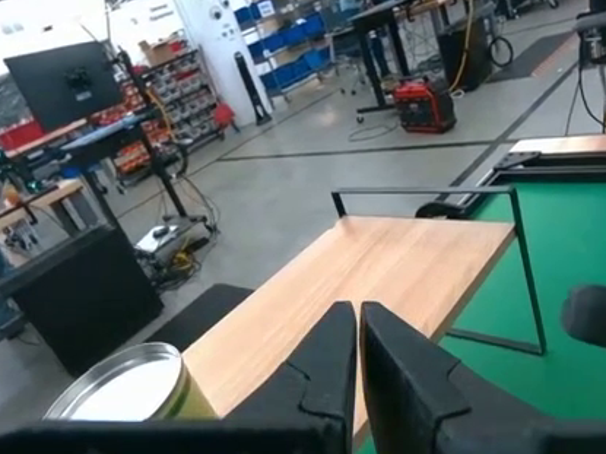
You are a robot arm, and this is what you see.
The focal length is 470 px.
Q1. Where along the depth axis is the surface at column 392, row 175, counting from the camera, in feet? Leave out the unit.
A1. 10.9

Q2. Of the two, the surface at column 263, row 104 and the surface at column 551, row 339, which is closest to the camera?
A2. surface at column 551, row 339

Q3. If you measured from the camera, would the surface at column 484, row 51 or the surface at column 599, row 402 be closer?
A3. surface at column 599, row 402

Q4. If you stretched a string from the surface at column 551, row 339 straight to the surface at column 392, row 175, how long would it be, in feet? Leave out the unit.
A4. 9.6

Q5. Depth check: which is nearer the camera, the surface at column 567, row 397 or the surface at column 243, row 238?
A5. surface at column 567, row 397

